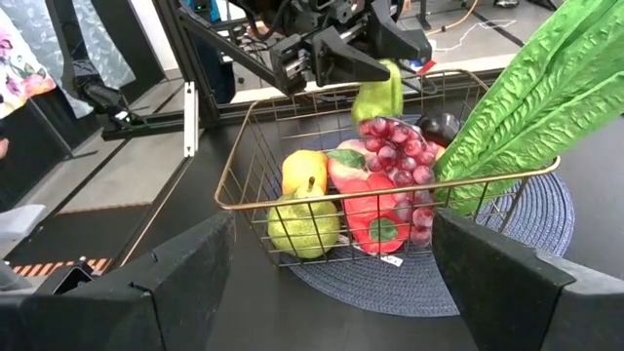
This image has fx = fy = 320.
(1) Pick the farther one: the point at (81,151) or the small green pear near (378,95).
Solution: The point at (81,151)
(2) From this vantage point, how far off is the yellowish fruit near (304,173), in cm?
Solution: ~33.8 cm
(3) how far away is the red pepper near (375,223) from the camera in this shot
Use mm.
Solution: ~315 mm
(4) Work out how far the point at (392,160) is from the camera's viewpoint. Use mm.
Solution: ~310 mm
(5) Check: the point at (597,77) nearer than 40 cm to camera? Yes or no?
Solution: Yes
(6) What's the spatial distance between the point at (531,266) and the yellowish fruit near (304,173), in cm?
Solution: ~27.7 cm
